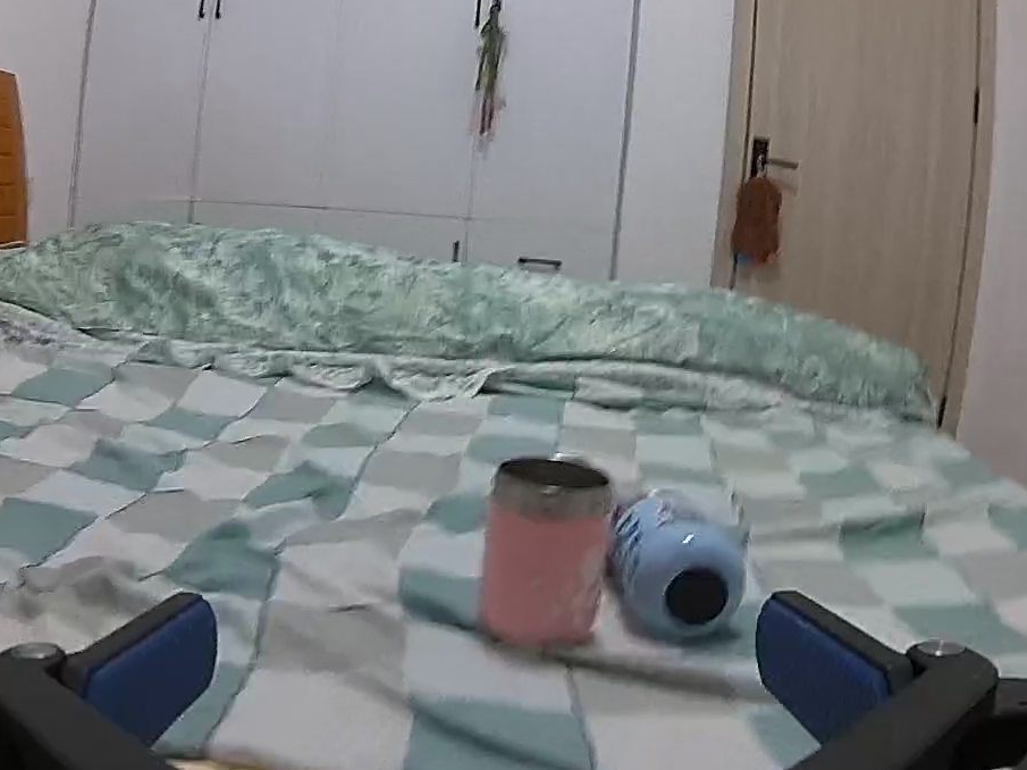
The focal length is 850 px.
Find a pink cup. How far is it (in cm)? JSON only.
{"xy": [552, 505], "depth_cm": 51.0}
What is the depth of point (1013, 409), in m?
2.224
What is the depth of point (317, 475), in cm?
81.6
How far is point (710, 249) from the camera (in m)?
2.420
